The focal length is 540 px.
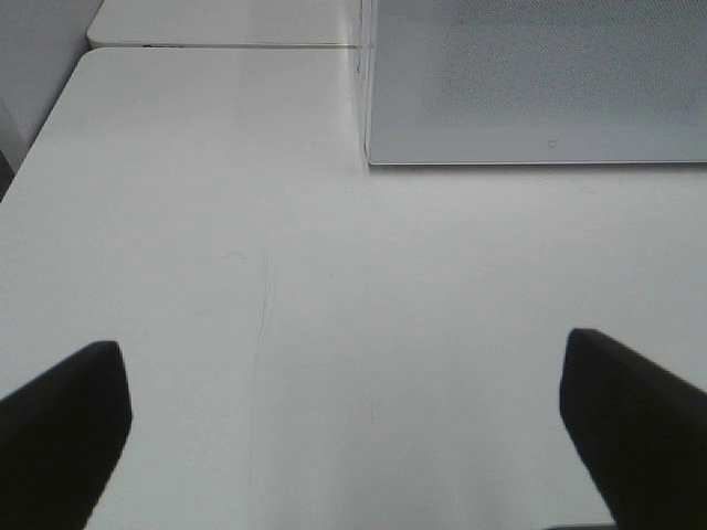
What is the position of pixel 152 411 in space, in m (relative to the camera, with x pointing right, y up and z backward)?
(-0.139, -0.119, -0.384)

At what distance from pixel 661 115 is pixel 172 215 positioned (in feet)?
1.51

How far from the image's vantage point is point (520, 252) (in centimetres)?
48.1

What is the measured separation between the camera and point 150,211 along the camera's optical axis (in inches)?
20.38

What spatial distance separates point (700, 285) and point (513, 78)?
0.23 m

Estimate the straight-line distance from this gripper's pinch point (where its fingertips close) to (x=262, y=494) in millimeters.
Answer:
266

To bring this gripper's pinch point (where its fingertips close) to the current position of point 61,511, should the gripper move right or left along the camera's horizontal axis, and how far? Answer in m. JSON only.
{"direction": "left", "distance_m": 0.050}

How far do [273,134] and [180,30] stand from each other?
271mm

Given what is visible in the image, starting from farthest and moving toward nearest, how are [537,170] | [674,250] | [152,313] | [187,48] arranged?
[187,48] → [537,170] → [674,250] → [152,313]

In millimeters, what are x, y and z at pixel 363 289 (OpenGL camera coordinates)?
(10, -41, -455)

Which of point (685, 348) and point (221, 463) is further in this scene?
point (685, 348)

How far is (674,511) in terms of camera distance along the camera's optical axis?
8.6 centimetres

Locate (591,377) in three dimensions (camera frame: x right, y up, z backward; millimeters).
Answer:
(48, -27, -109)

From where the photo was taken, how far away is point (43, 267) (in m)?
0.47

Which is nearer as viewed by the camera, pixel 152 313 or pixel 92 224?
pixel 152 313

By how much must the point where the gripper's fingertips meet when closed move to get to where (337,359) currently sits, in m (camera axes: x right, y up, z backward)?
(-0.010, -0.058, -0.290)

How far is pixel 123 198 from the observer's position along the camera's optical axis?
53.0 centimetres

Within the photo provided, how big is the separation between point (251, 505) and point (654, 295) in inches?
13.74

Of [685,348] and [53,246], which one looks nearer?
[685,348]

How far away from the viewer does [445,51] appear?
1.472ft

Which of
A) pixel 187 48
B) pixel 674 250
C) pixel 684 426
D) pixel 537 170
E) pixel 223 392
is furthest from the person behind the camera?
pixel 187 48

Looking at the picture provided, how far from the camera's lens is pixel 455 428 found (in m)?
0.38

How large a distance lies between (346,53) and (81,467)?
67.1 cm

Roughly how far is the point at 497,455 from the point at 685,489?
0.30 meters

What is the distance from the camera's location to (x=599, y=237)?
1.614 ft

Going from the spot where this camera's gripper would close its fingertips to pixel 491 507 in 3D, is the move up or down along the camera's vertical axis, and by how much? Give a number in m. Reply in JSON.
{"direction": "down", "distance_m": 0.134}

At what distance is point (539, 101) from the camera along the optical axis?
49.0 cm
